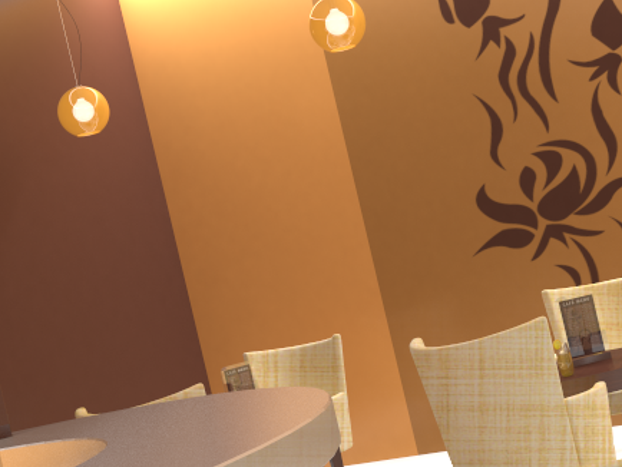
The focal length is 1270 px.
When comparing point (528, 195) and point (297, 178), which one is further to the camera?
point (297, 178)

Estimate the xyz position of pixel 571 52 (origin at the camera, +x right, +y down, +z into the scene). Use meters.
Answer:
(1.52, -1.06, 7.37)

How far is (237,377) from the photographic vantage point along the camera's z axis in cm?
686

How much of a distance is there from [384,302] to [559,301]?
2.39 m

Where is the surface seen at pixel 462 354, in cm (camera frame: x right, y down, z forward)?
(59, 47, 494)

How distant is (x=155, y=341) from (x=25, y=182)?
143 centimetres

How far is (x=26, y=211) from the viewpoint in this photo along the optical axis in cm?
785

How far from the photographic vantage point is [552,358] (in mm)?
4879

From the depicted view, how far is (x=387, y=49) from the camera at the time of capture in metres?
8.00

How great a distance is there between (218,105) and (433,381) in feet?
13.3

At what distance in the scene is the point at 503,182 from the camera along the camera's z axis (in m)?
7.67

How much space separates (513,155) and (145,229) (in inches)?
105

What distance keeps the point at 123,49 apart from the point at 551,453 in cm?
515

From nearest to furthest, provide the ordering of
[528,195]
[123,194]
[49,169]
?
[528,195]
[49,169]
[123,194]

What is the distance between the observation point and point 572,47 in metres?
7.36

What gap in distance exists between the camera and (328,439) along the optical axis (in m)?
2.54

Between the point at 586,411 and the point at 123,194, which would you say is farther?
the point at 123,194

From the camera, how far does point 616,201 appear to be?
7.30 metres

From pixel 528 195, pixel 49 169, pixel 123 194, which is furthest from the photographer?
pixel 123 194

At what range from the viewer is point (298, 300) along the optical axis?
8.53m

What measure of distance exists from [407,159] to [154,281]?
1.99 m

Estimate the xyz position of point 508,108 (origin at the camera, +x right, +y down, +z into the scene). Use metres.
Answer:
(1.19, -0.76, 7.61)

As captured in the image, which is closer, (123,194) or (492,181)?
(492,181)
